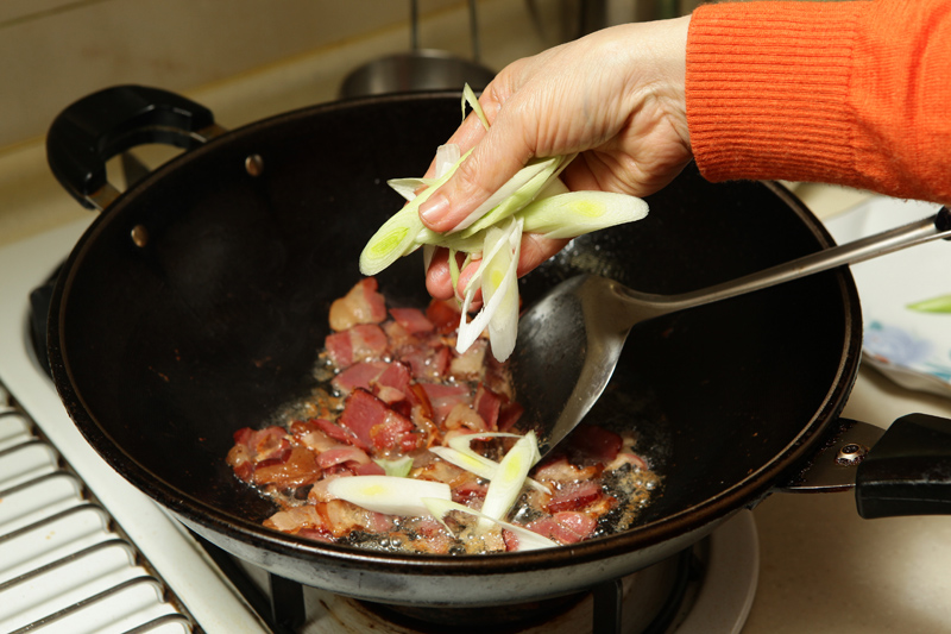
### Depth of the wok side handle at (118, 135) from the viewer?
66.0 cm or so.

### Which is further off, the wok rim or the spot at pixel (201, 307)?
The spot at pixel (201, 307) sits farther back.

### Need depth of the spot at pixel (698, 351) from the camera.
66.1 cm.

### depth of the spot at pixel (390, 420)
Roughly 64.5 cm.

